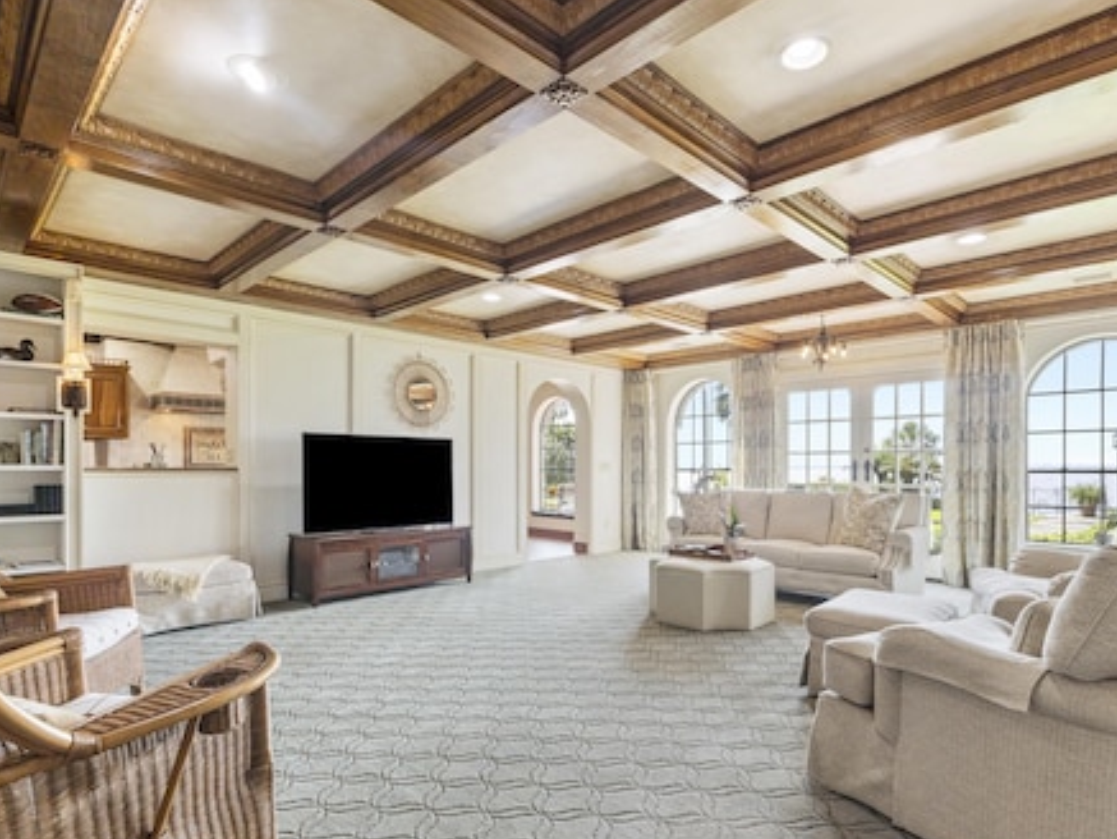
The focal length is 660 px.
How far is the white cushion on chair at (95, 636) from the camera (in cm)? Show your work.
Edges: (59, 626), (139, 616)
True size ~ 33.3 cm
Size in pixels = sqrt((139 - 59)**2 + (626 - 616)**2) = 81 px
Depth = focal length * true size / size in pixels = 660 * 33.3 / 81 = 271.3 cm
